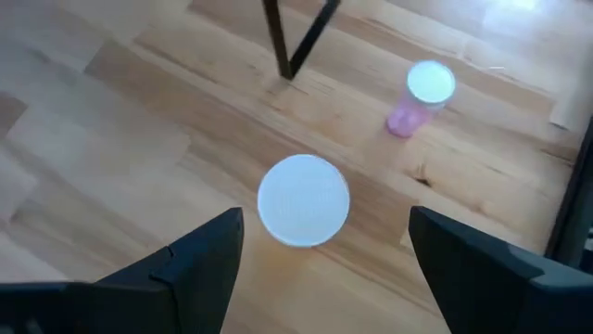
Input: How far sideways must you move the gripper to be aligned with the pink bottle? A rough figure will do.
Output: 58 mm to the right
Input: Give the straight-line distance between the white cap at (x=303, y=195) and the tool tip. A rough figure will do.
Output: 34 mm
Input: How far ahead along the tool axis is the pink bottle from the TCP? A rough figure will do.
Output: 72 mm
